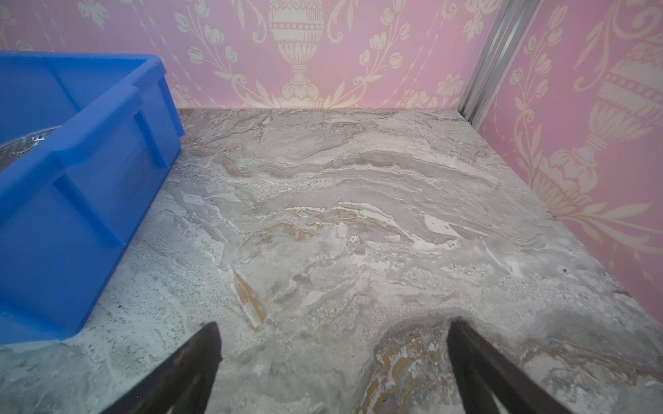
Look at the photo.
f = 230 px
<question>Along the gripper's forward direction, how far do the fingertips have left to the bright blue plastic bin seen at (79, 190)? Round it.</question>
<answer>7 centimetres.</answer>
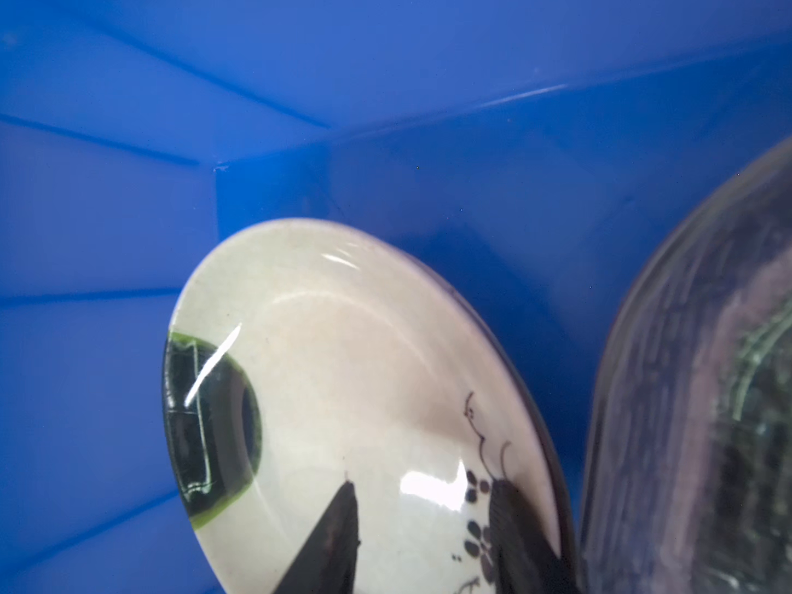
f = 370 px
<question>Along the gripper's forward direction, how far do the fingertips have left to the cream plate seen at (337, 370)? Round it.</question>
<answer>4 centimetres.</answer>
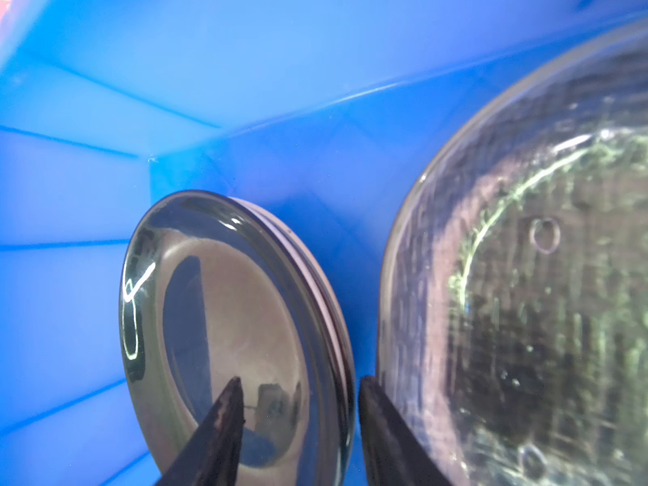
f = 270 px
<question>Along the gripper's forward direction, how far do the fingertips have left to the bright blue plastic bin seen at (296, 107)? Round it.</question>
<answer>8 centimetres.</answer>
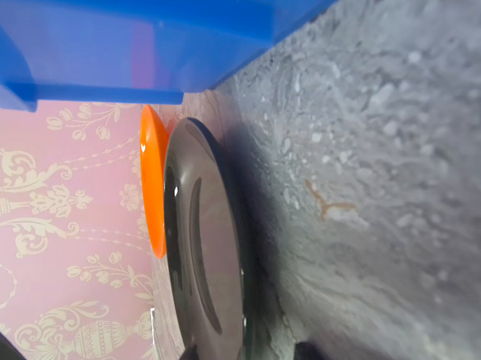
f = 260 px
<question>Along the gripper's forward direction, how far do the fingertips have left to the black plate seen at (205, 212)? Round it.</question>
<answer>8 centimetres.</answer>
